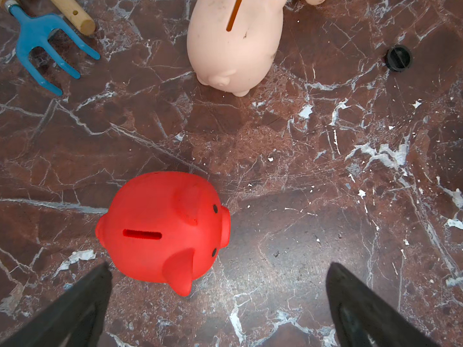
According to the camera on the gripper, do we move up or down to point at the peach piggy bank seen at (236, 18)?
up
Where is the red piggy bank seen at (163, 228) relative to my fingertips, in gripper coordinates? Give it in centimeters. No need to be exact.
left: 4 centimetres / down: 4 centimetres / forward: 7 centimetres
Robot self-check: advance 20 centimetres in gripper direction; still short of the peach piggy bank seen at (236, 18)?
no
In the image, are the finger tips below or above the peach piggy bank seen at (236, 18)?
below
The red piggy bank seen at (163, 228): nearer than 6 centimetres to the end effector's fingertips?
no
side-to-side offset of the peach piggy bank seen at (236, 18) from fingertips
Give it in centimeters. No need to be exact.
right: 2 centimetres
